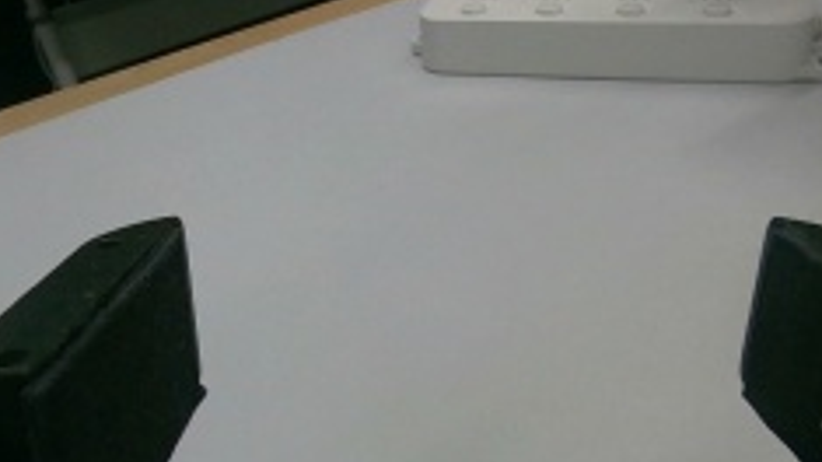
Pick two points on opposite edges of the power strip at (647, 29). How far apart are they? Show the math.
Real size ≈ 19.8 cm
Endpoints: (421, 29), (816, 29)
Apparent size = 816 - 421 = 395 px
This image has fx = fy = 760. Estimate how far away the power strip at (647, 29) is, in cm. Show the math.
Depth = focal length × real size / apparent size = 760 × 19.8 / 395 = 38.1 cm
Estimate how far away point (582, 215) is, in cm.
30.7
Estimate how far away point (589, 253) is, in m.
0.286
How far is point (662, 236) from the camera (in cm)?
29.0
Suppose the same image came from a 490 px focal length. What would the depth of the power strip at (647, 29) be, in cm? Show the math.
Depth = focal length × real size / apparent size = 490 × 19.8 / 395 = 24.6 cm
